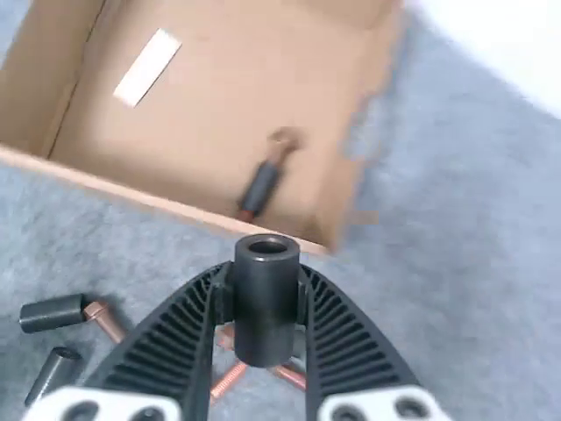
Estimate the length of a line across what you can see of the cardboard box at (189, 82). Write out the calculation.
Real size ≈ 20.3 cm
Opposite edges: (17, 37), (348, 125)
Size in the image = √((348 − 17)² + (125 − 37)²) = 342 px
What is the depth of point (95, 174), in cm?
25.6
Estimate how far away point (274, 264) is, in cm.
11.2
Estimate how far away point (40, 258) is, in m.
0.249
